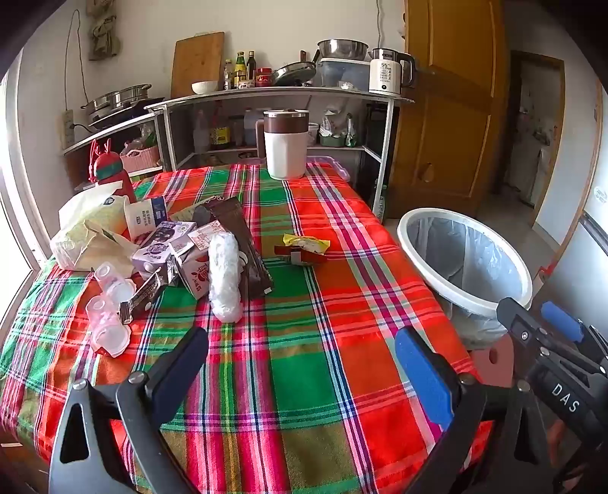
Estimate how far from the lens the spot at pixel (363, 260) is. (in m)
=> 0.255 meters
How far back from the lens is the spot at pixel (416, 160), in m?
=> 1.092 meters
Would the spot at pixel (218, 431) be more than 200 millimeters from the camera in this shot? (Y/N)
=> N
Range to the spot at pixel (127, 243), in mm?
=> 217 millimeters
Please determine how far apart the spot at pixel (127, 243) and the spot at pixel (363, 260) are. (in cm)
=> 27.4 centimeters
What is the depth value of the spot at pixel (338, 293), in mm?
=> 215 millimeters
